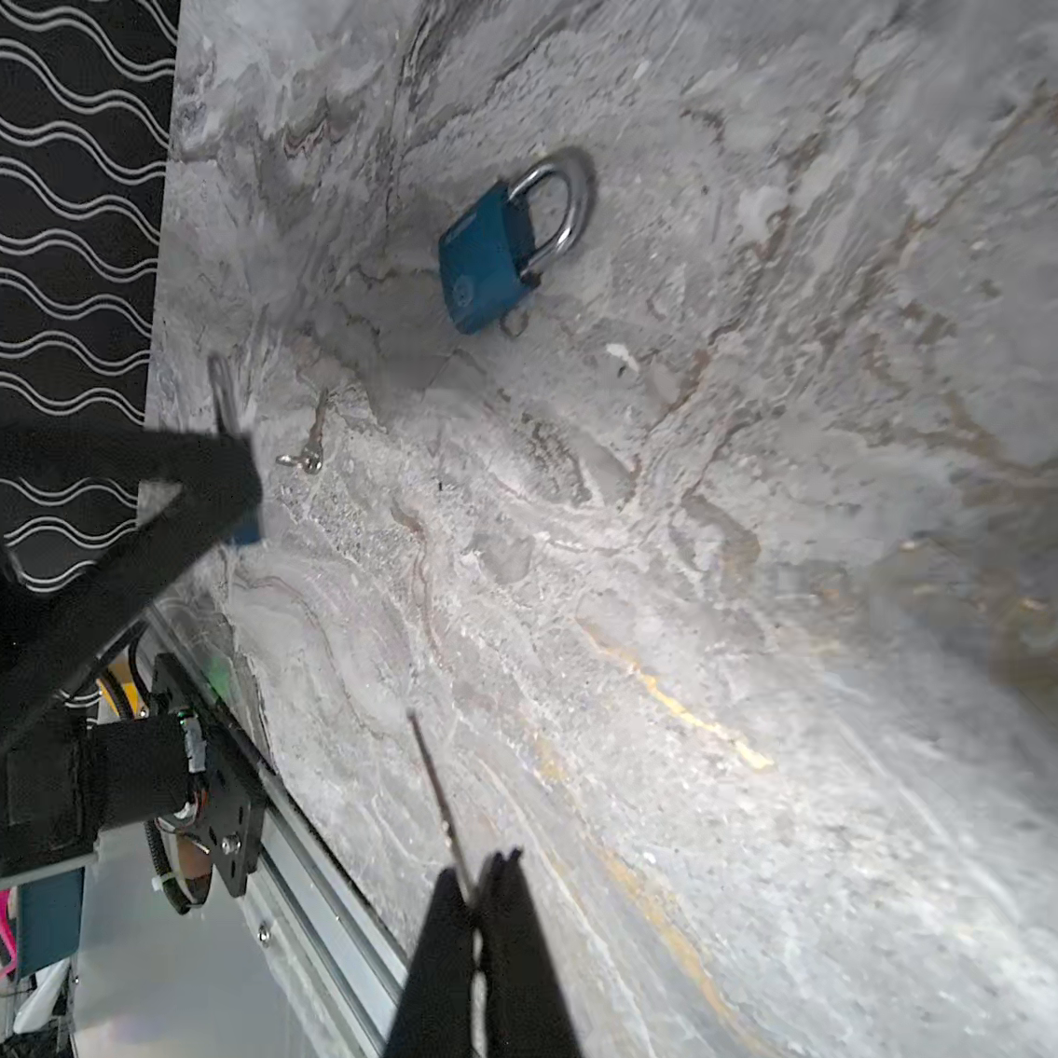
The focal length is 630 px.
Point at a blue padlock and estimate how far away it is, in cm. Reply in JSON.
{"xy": [488, 254], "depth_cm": 21.3}
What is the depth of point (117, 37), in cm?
54.6
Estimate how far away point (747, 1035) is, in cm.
16.0
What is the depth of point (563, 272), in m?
0.21
